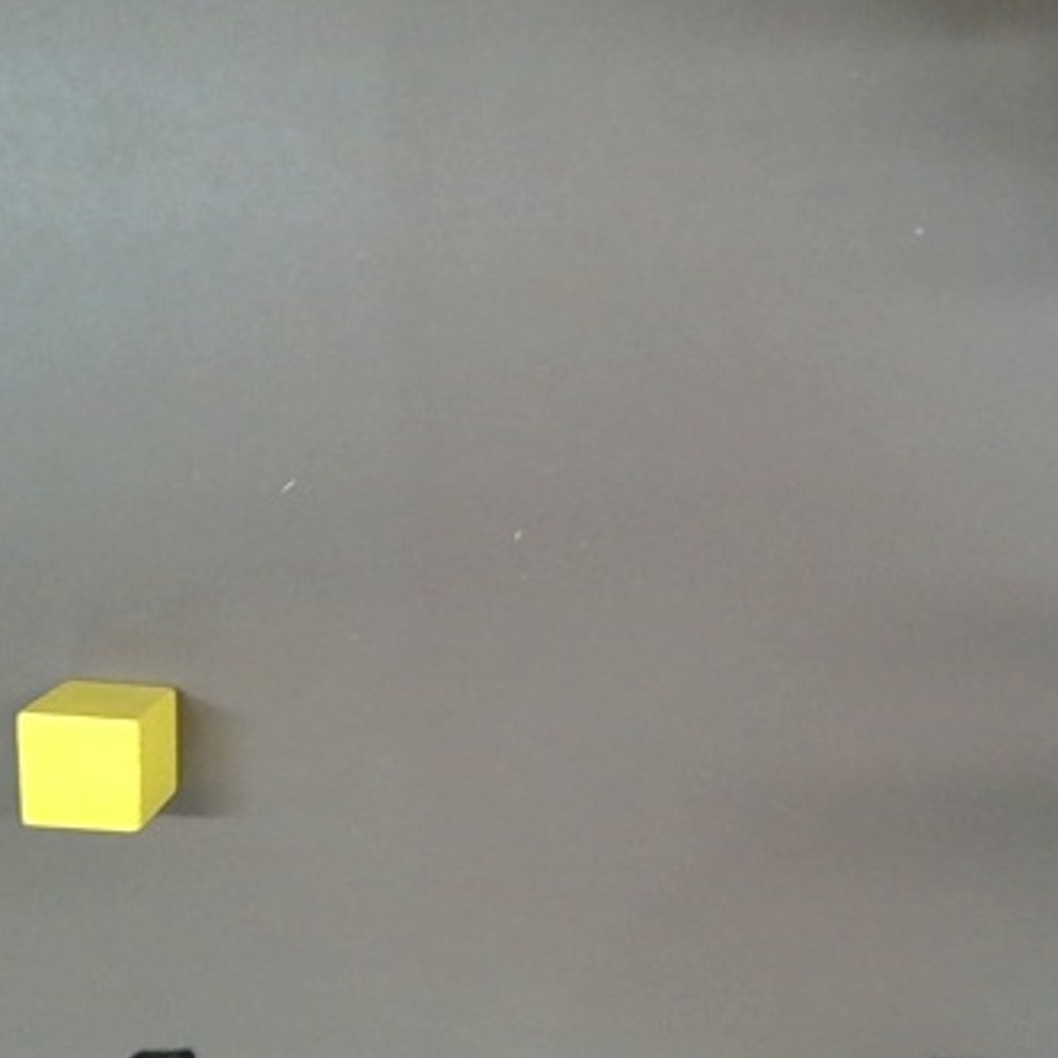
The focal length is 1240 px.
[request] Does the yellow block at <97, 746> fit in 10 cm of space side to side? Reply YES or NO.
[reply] YES
